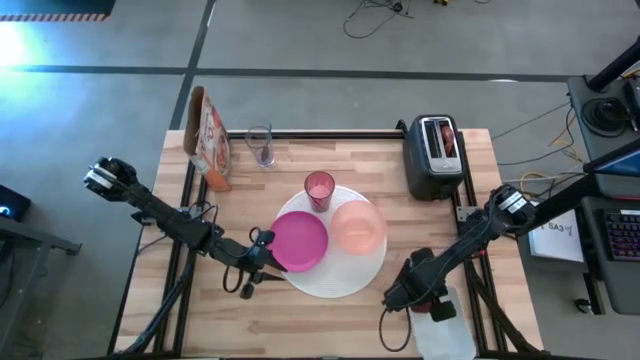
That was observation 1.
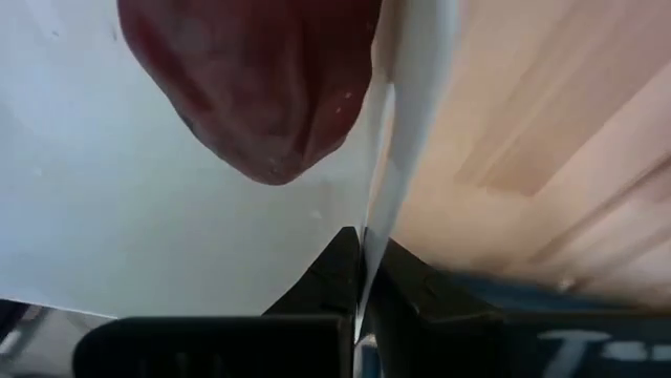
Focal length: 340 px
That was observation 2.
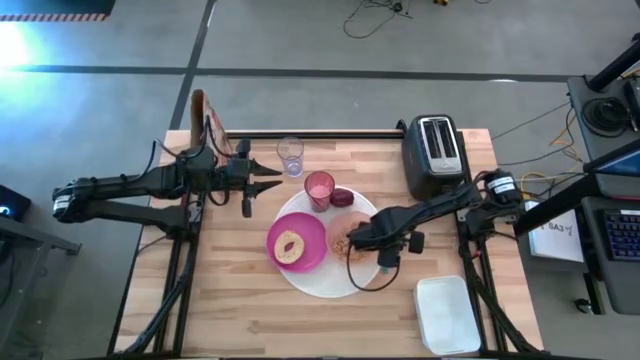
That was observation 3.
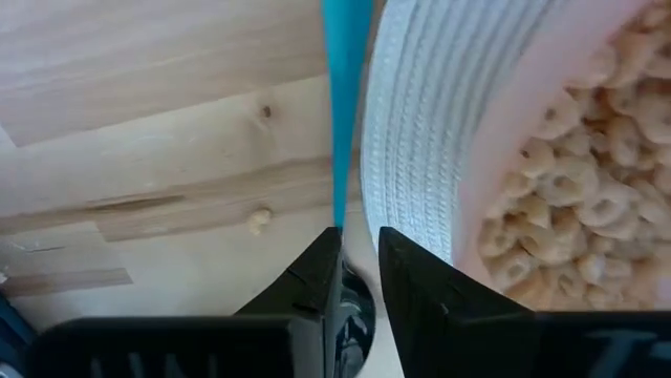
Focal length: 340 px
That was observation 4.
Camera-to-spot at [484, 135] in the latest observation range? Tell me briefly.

Roughly 0.126 m.

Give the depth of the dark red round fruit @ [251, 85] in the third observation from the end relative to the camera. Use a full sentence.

The camera is 0.114 m from the dark red round fruit @ [251, 85] in the third observation from the end.

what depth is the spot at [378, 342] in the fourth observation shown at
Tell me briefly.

Depth: 0.199 m.

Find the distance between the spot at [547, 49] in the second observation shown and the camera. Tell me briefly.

I'd estimate 0.126 m.

